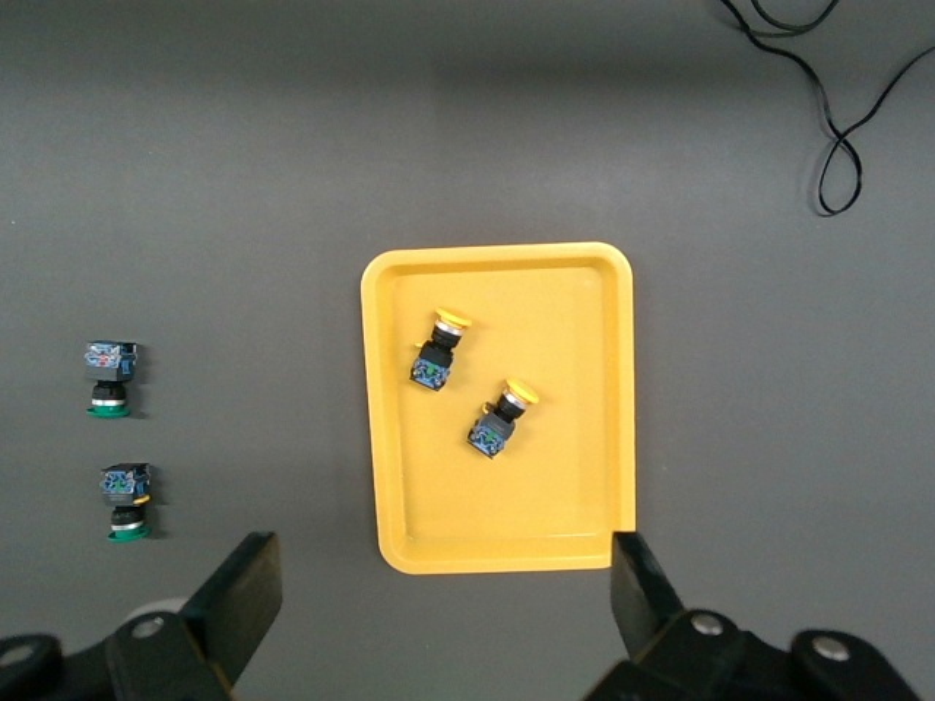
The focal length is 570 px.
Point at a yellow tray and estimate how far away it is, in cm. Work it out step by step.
Position in the image: (550, 305)
Edges: (495, 247), (508, 570)
Apparent span = √((508 − 495)² + (570 − 247)²) = 323 px
True span ≈ 33.1 cm
Depth = focal length × true span / apparent span = 570 × 33.1 / 323 = 58.4 cm
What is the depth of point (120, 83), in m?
0.567
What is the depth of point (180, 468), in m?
0.615
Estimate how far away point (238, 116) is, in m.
0.568
